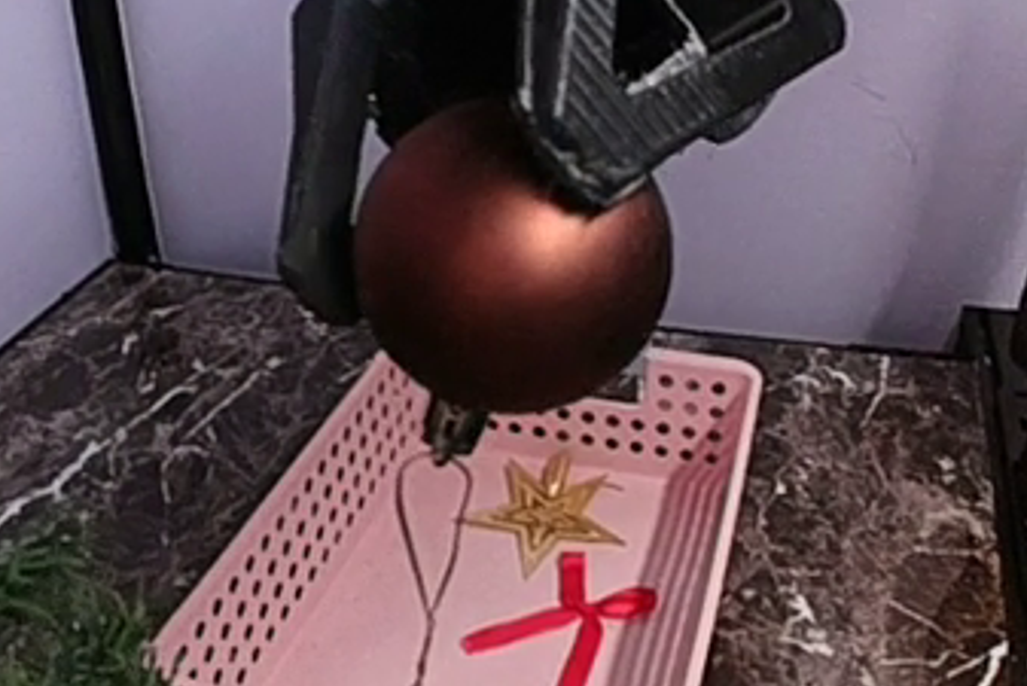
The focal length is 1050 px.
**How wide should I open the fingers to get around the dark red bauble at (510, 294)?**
43 mm

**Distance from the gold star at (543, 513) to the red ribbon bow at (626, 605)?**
87 mm

